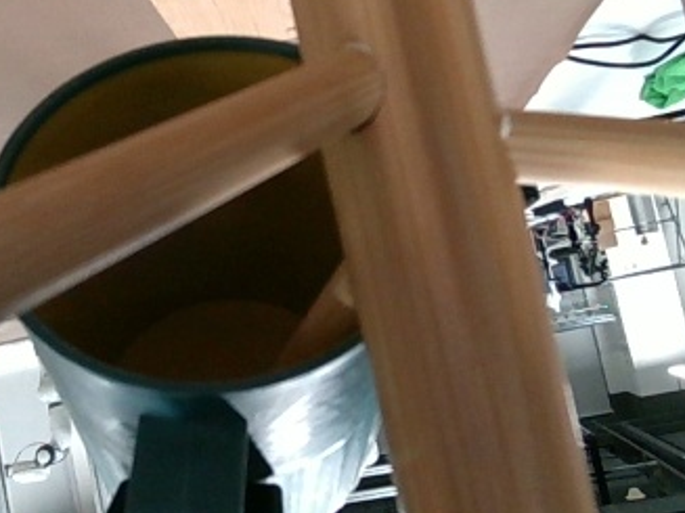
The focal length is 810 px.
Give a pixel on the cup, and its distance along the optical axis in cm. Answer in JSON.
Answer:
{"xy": [200, 346], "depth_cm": 22.0}

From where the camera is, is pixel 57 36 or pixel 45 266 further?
pixel 57 36

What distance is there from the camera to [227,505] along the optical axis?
0.401ft

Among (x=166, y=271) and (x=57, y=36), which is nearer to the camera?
(x=166, y=271)

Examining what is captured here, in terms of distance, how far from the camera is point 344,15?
10.5cm

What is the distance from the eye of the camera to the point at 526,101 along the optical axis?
4.189ft

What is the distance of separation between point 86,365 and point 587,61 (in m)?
0.991

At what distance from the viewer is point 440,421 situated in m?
0.101

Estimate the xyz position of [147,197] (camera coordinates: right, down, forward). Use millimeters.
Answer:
(-21, -6, 86)

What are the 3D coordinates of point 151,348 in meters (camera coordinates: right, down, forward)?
(-0.051, 0.025, 0.213)

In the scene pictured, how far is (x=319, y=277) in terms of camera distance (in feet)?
0.738

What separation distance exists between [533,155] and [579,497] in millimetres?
43

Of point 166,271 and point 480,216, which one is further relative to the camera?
point 166,271

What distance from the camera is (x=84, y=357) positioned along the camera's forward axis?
0.126 metres

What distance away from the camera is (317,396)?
0.133m

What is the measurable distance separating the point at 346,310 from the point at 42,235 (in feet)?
0.230

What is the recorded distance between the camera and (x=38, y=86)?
0.714 meters

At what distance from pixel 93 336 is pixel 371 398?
0.076 metres
